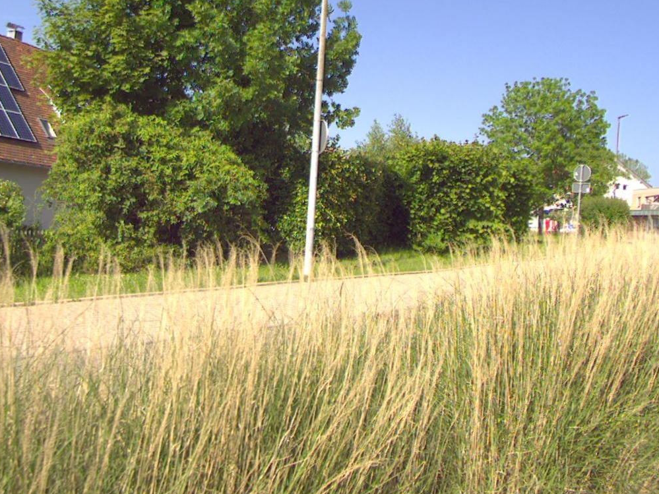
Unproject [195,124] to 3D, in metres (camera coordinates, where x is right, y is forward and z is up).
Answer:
(-2.85, 13.49, 2.50)

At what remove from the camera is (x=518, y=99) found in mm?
50893

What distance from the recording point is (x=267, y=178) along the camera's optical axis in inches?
574

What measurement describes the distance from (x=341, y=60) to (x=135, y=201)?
576cm

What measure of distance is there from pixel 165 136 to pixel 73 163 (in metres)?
1.89

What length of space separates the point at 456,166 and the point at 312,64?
5.39 metres

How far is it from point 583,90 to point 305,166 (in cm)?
4085

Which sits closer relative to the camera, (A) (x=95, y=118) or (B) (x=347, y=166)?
(A) (x=95, y=118)

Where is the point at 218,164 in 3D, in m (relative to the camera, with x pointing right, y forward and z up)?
(-2.12, 12.13, 1.51)

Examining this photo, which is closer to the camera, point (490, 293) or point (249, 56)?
point (490, 293)

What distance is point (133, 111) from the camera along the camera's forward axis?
13120 mm

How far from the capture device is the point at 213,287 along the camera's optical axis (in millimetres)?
9899

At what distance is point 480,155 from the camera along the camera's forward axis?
18.5 m

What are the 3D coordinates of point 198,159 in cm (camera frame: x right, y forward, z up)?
(-253, 1228, 162)

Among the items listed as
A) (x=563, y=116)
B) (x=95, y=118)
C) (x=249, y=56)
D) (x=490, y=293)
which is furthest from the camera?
(x=563, y=116)

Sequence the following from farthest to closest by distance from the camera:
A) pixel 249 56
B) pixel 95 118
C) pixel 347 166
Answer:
pixel 347 166 > pixel 249 56 > pixel 95 118

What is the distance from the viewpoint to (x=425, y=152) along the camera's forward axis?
17378 mm

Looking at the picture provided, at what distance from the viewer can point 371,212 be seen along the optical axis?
1784 centimetres

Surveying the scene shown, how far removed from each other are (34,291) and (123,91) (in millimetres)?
7791

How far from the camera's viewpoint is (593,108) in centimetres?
4791

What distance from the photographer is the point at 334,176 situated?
14.5 metres

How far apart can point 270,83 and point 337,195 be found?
343 centimetres
